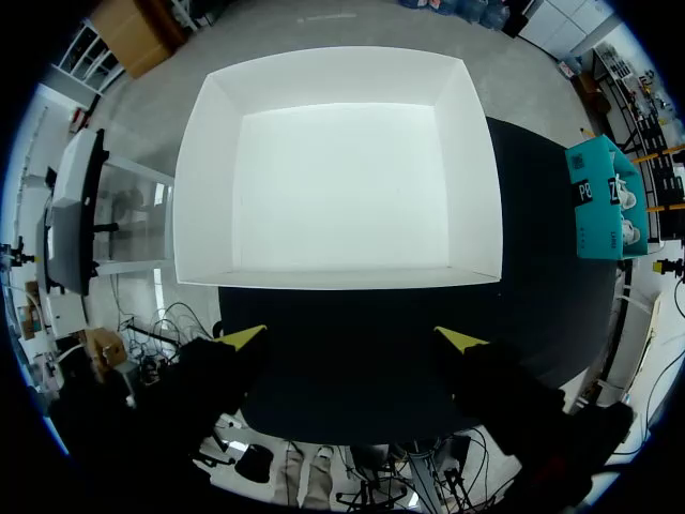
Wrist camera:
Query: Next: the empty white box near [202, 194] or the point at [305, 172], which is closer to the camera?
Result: The empty white box near [202, 194].
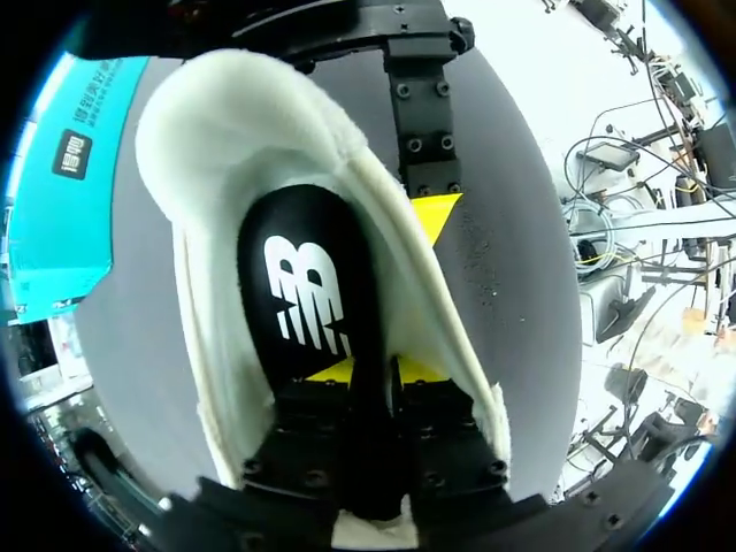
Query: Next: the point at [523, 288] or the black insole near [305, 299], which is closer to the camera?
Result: The black insole near [305, 299].
